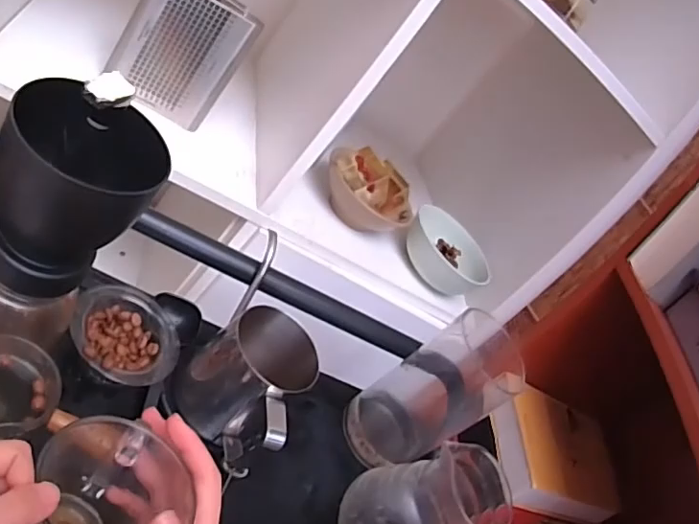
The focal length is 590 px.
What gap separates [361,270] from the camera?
72.1 cm

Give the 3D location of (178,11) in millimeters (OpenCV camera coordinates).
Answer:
(-165, -258, 549)

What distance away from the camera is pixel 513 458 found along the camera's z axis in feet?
2.417

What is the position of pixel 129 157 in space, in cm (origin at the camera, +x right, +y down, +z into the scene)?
(-11.3, -5.5, 28.9)

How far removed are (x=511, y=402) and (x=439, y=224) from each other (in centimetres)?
26.3

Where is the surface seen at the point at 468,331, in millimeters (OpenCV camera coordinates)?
(163, 93, 782)

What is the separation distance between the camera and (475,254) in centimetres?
82.7

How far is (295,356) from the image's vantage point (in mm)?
425

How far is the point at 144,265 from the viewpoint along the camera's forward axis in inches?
37.53

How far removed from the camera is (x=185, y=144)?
635mm

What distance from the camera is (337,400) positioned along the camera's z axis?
21.86 inches

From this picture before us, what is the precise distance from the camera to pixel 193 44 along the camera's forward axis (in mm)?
572

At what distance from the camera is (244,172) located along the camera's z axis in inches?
26.35
